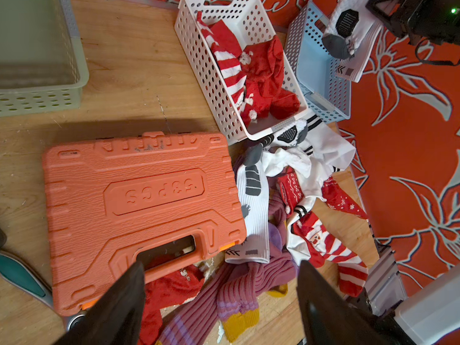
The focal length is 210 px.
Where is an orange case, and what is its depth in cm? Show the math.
Location: (136, 193)
Edges: (48, 232), (240, 206)
Size in the image = sqrt((240 - 48)**2 + (232 - 206)**2) = 194 px
True size ~ 26.0 cm
Distance from the camera = focal length * true size / size in the image = 210 * 26.0 / 194 = 28.1 cm
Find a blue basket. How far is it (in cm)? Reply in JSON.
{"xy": [312, 66], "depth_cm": 67.9}
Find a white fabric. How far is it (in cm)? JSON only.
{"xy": [252, 249], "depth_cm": 37.3}
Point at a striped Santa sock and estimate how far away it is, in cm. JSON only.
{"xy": [325, 245], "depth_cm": 47.5}
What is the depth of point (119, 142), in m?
0.289
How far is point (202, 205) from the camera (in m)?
0.330
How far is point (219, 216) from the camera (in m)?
0.338
